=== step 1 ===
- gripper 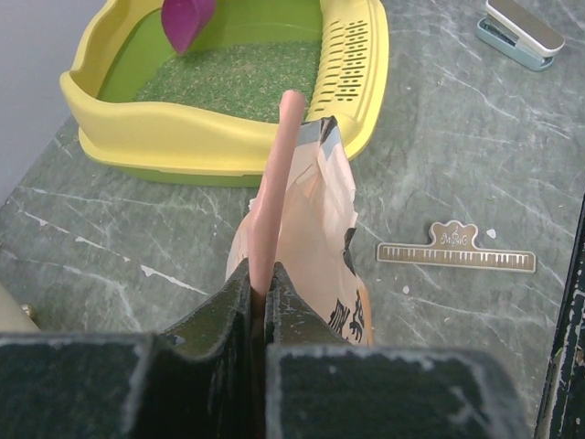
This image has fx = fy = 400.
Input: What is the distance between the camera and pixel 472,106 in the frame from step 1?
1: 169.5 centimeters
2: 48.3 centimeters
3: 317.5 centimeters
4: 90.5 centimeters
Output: 2
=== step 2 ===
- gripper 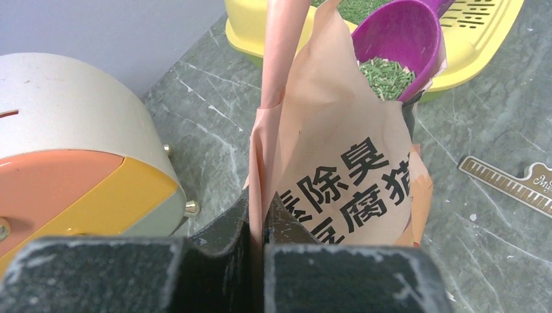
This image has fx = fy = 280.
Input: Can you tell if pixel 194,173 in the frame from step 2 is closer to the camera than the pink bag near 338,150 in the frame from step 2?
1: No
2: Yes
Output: 1
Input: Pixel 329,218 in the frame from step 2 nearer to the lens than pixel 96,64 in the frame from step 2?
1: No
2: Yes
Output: 2
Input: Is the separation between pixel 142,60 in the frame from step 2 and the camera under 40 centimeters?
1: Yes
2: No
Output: 2
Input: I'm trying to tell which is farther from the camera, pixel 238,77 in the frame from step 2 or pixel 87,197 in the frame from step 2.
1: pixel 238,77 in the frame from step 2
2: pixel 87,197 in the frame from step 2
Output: 1
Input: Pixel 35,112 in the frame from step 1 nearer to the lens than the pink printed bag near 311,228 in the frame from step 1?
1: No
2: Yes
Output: 1
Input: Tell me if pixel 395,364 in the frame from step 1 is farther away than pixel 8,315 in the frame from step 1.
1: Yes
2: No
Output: 2
